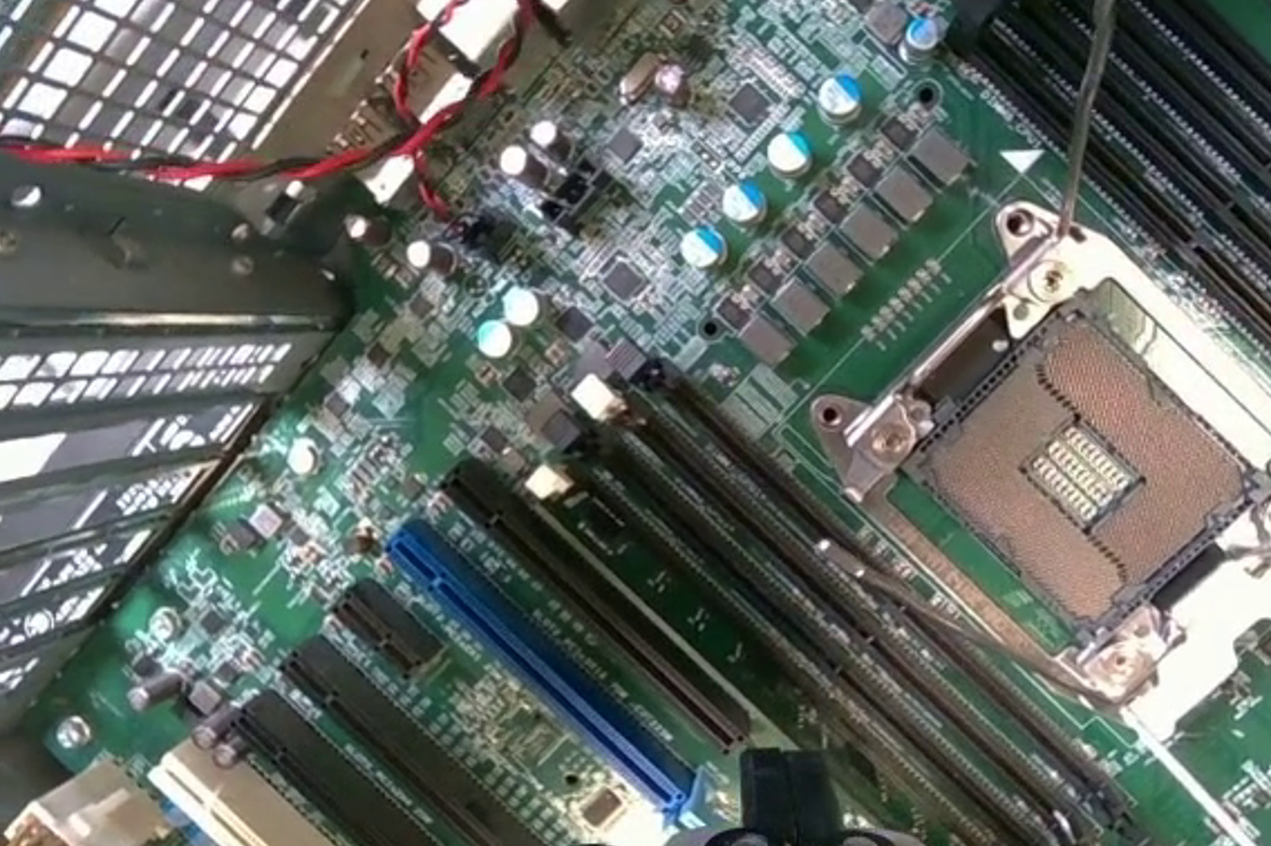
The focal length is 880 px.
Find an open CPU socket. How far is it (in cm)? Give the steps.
Pixel: (1084, 466)
Endpoints: (1010, 568), (1233, 339)
Size in pixels = √((1233 - 1010)² + (568 - 339)²) = 320 px
Actual size ≈ 6.7 cm
Depth = focal length × actual size / size in pixels = 880 × 6.7 / 320 = 18.4 cm
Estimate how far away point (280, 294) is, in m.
0.184
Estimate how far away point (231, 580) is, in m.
0.217
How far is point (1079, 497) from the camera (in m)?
0.191
